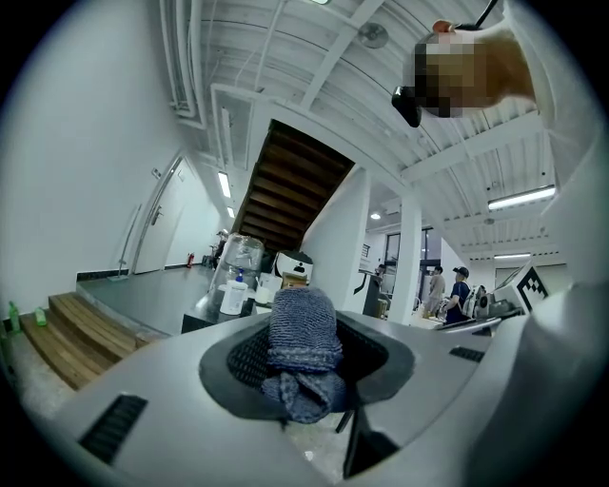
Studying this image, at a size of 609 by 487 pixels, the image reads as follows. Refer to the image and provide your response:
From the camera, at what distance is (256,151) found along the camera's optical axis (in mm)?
1997

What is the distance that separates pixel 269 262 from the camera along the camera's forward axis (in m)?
2.61

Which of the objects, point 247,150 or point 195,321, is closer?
point 195,321

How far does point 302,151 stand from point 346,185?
886 mm

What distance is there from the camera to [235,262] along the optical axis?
177.9cm

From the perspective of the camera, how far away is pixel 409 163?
1.67m

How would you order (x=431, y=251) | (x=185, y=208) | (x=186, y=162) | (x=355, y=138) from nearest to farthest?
(x=355, y=138) < (x=186, y=162) < (x=185, y=208) < (x=431, y=251)

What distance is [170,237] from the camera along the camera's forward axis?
2275 millimetres

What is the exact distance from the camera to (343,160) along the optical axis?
6.309 feet

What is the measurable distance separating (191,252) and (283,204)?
324.5 centimetres

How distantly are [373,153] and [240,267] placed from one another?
2297 mm

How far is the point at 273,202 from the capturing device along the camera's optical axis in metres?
2.43

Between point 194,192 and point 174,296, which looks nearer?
point 174,296

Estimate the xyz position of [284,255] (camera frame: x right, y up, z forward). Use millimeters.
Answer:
(-283, -179, 2058)

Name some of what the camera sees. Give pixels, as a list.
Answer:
- dark blue cloth (303,327)

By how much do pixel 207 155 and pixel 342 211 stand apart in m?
2.67

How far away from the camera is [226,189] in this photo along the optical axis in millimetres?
3317

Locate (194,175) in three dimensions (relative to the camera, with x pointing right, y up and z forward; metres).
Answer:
(-2.317, 1.431, 2.422)
